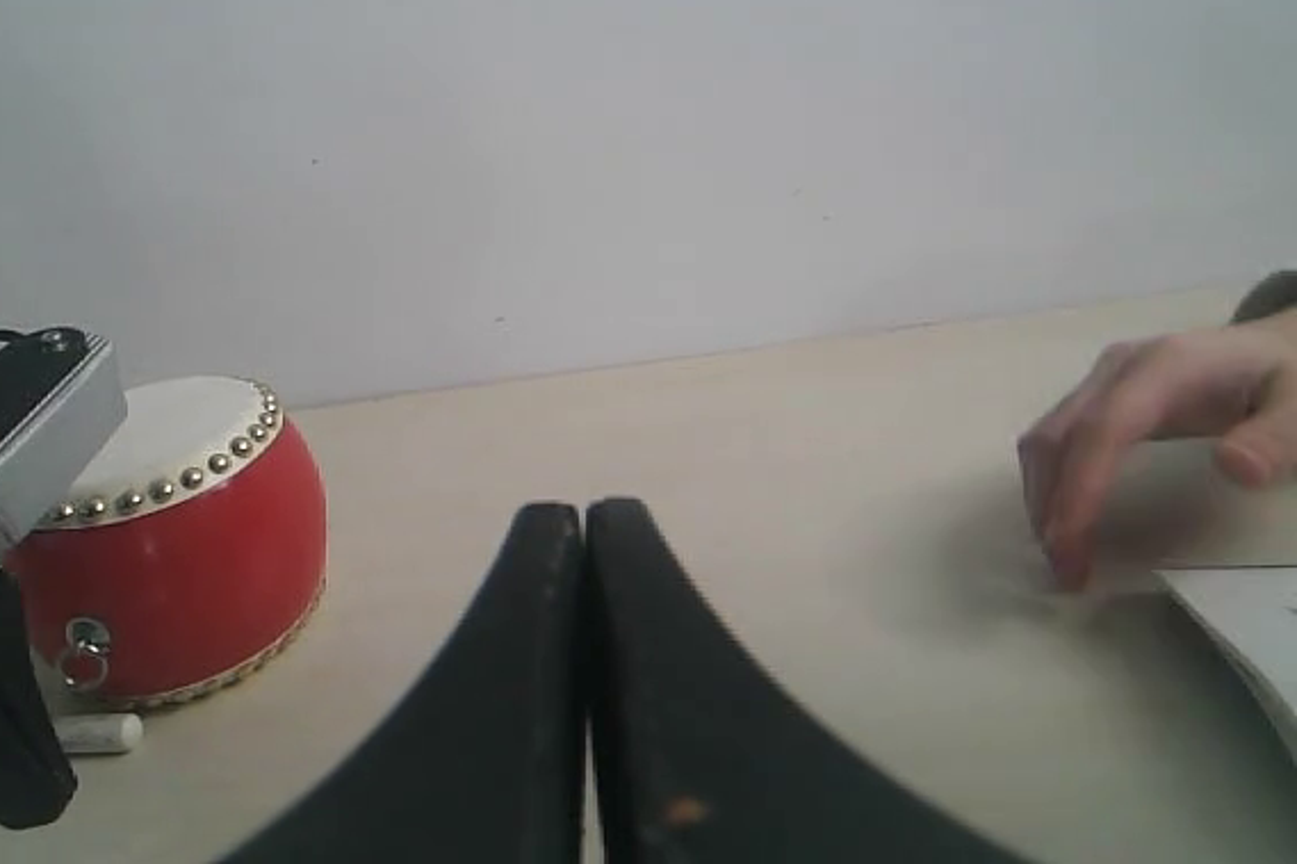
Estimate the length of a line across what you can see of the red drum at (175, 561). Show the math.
Real size ≈ 13.8 cm
Edge pixels: (79, 692), (284, 415)
Size in the image = √((284 - 79)² + (692 - 415)²) = 345 px
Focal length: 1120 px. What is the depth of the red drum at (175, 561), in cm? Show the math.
Depth = focal length · real size / size in the image = 1120 · 13.8 / 345 = 44.8 cm
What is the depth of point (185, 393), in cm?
51.9
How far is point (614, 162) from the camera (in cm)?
65.3
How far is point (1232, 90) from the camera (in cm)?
62.6
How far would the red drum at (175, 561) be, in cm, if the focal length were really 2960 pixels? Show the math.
Depth = focal length · real size / size in the image = 2960 · 13.8 / 345 = 118.4 cm
